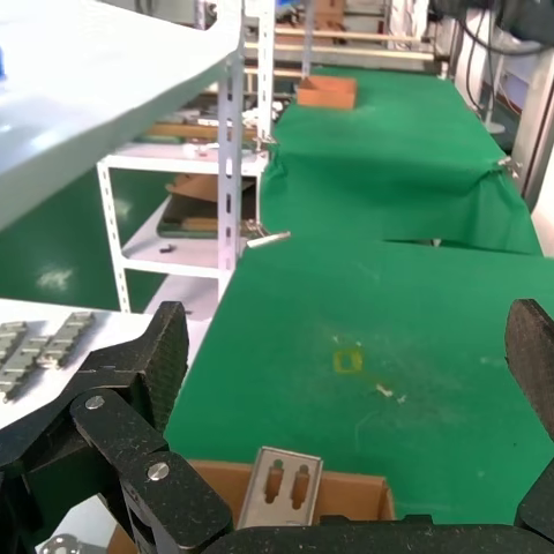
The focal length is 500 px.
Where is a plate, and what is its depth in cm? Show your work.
Position in the image: (283, 485)
Edge pixels: (249, 487), (317, 500)
Size in pixels = √((317 − 249)² + (500 − 487)²) = 69 px
Physical size ≈ 4.9 cm
Depth = focal length × physical size ÷ size in pixels = 500 × 4.9 ÷ 69 = 35.5 cm
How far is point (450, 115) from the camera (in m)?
1.62
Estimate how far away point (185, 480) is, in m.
0.09
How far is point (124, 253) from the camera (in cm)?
156.9
